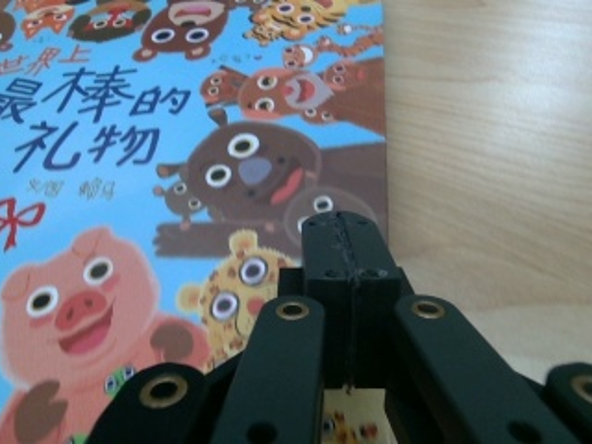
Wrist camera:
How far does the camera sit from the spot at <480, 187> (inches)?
6.0 in
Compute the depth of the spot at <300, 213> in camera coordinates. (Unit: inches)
5.3 in
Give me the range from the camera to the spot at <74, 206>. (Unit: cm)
14.6 cm
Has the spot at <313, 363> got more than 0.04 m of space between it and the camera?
yes
